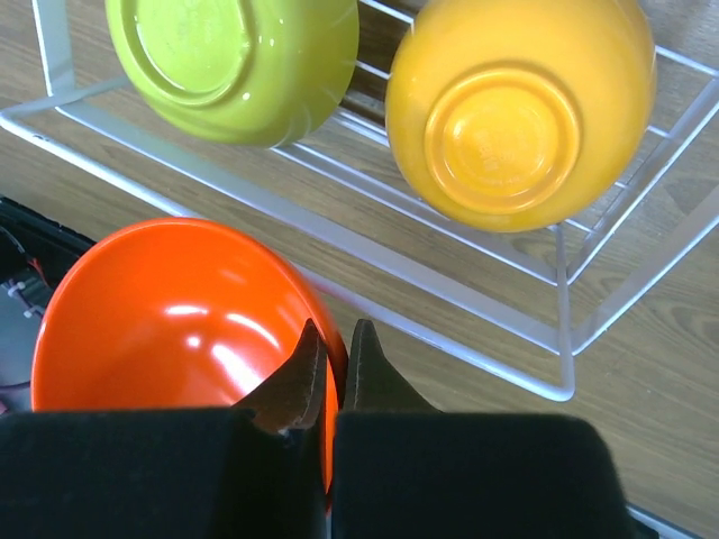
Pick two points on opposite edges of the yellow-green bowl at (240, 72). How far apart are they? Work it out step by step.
True size ≈ 9.9 cm
Edge pixels: (126, 72), (352, 72)
Apparent size = 352 − 126 = 226 px
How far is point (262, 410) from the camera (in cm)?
7.6
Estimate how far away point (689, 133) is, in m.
0.174
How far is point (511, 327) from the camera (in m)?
0.187
